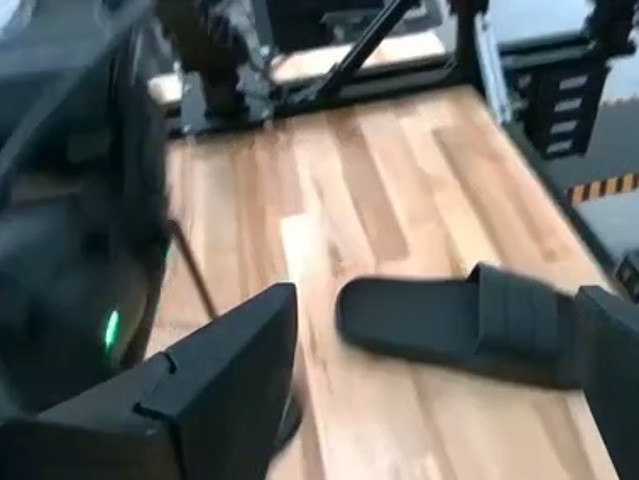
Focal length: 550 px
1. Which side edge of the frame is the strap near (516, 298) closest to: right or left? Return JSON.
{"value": "right"}
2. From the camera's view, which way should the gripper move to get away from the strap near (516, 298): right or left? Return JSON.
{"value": "left"}
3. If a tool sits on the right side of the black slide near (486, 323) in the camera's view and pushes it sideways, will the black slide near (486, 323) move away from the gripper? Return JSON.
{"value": "no"}
